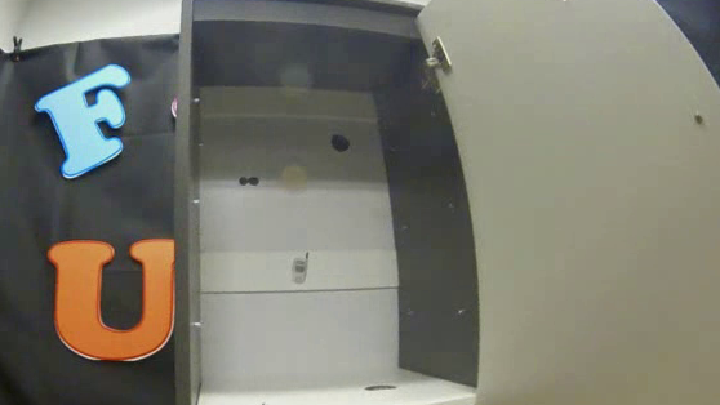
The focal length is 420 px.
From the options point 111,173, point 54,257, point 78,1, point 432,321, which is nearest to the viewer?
point 432,321

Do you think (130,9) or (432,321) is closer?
(432,321)

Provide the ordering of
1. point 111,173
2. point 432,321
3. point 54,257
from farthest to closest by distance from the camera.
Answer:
point 111,173 → point 54,257 → point 432,321

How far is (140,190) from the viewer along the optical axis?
821mm

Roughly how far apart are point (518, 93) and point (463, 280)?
265 mm

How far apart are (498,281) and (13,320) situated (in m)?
0.897

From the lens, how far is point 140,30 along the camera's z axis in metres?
1.365

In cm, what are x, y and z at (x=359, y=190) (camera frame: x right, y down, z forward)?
(0.0, -2.5, 74.6)

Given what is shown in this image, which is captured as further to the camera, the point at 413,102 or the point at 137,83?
the point at 137,83

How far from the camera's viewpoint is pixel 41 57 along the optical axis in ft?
2.788

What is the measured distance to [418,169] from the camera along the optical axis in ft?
2.123

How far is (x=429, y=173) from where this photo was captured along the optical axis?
0.618 meters

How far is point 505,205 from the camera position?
0.446 metres

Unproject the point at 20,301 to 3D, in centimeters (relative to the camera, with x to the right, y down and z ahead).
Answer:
(-69.6, 22.0, 61.9)

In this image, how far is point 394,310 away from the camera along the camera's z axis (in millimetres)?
708

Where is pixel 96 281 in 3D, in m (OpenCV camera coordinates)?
(-0.534, 0.178, 0.703)

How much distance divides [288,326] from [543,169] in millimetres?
478

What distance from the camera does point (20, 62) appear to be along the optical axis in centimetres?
82.3

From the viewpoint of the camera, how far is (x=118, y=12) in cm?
138.3

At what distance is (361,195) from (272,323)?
297 millimetres

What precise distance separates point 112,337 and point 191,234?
0.482 metres

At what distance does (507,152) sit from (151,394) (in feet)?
2.552
